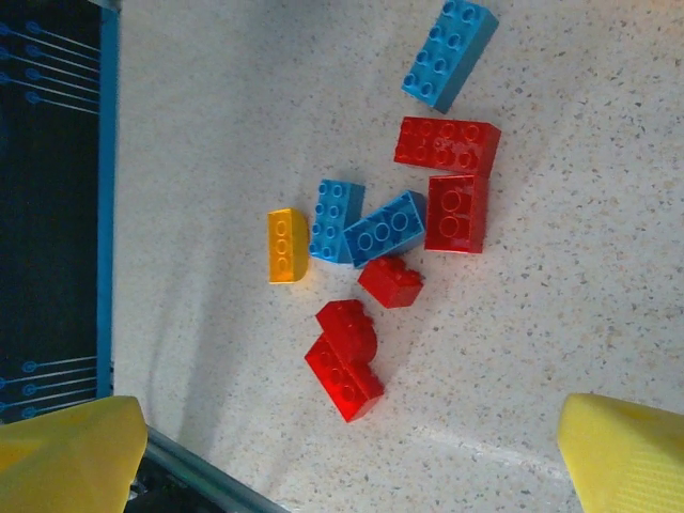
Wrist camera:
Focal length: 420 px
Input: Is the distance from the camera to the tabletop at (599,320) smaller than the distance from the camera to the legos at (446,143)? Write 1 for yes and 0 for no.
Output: 1
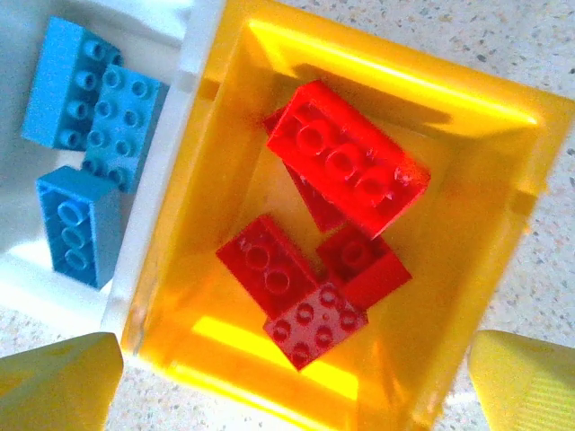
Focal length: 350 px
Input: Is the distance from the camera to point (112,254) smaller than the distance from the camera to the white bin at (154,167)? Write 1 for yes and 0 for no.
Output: 0
